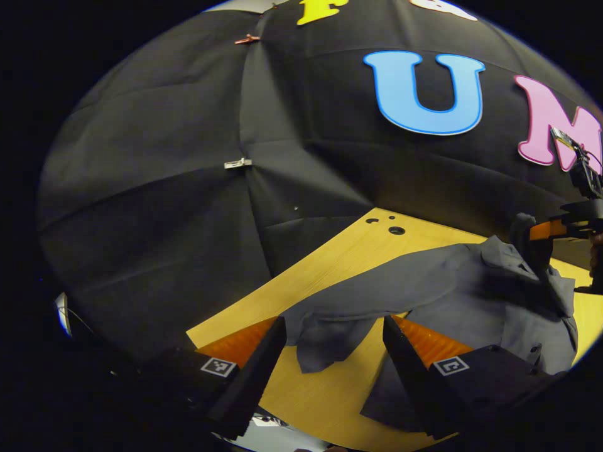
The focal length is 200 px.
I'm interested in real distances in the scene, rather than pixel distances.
How far is point <317, 369> away from point <384, 202>?
Answer: 62.7 cm
Looking at this photo, is point <317, 369> farther from the camera than point <384, 202>?
Answer: No
Estimate the distance that separates point <228, 93> and point <502, 245>.
Answer: 104.2 cm
In terms of depth, which comes first from the camera: point <183, 206> or point <199, 360>?
Answer: Point <199, 360>
